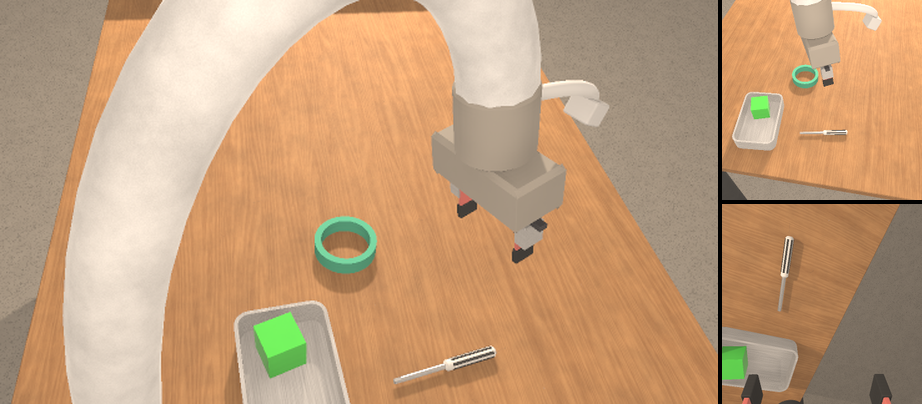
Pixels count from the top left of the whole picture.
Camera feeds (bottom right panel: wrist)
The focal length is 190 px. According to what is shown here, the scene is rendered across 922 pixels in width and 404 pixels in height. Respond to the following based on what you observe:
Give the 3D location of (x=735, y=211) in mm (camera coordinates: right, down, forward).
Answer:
(-150, -158, 338)

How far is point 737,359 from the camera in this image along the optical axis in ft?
1.234

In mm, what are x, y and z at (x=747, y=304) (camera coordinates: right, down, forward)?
(-157, 2, 396)

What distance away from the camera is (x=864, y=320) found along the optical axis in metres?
1.528

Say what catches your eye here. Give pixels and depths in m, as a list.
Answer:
- screwdriver [785, 266]: 0.370 m
- cube [732, 363]: 0.375 m
- tray [759, 358]: 0.442 m

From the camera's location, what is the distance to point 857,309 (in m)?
1.481

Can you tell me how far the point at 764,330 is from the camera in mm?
424

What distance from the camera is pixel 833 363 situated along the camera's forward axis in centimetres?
162.4

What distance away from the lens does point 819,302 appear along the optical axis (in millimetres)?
426

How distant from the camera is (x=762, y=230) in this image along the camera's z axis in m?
0.357

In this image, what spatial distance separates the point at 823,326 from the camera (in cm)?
44.8
